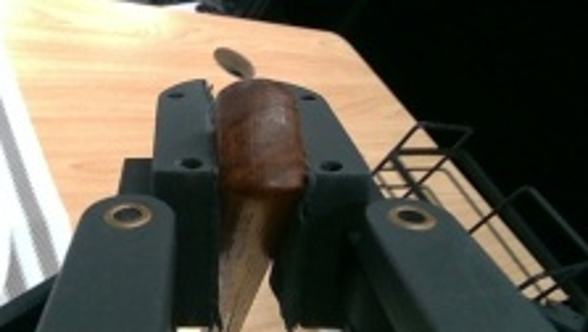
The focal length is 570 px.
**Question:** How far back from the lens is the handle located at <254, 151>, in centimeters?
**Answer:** Close to 8.9 centimeters.

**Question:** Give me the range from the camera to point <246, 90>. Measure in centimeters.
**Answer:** That's 9.9 centimeters.

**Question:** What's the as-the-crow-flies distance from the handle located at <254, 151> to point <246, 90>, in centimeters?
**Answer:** Looks like 1.5 centimeters.

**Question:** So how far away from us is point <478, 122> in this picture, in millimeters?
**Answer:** Depth: 1466 millimeters.

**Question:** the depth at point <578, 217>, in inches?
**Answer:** It's 52.4 inches away.

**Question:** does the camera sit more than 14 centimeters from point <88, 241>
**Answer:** No.

